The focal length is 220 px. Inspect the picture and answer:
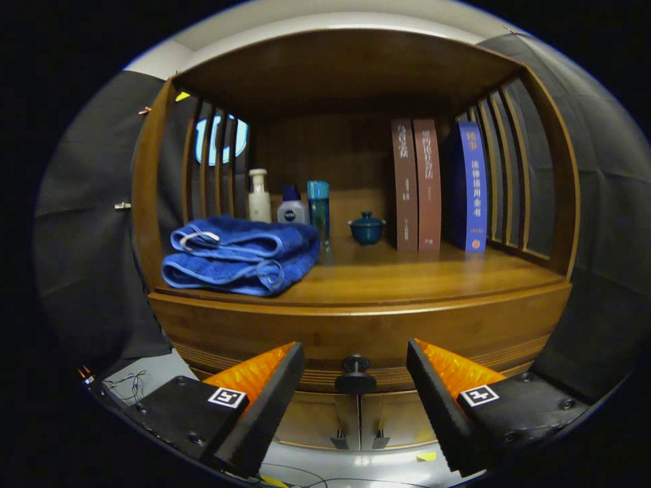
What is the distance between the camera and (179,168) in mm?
893

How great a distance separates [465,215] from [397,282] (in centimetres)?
21.7

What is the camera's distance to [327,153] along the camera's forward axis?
20.14 inches

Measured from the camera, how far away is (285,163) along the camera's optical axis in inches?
21.01

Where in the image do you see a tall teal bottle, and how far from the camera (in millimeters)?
(319, 210), 403 millimeters

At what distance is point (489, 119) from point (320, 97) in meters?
0.370

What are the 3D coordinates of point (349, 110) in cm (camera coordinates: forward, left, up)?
(46.7, -4.6, 39.0)

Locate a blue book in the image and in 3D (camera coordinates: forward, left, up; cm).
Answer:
(470, 186), at (30.4, -23.8, 11.5)

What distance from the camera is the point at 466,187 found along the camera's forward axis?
307 mm

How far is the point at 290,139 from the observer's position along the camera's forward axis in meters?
0.517

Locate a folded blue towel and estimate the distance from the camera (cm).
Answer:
[241, 254], 23.2 cm

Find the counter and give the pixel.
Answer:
(405, 274)

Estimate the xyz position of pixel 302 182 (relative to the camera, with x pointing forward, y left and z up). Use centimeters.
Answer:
(53.8, 6.0, 17.6)

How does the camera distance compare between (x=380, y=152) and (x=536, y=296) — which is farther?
(x=380, y=152)

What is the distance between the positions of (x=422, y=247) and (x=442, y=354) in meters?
0.287

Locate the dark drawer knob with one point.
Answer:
[354,373]

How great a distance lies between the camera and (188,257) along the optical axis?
23.7 centimetres

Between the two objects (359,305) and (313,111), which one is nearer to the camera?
(359,305)

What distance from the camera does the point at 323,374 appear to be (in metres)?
0.190

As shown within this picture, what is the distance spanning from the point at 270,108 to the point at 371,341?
56.2cm

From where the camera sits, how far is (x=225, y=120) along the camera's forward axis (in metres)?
0.377

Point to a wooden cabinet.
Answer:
[357, 325]

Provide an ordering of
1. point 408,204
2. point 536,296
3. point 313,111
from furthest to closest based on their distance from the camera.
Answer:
point 313,111, point 408,204, point 536,296
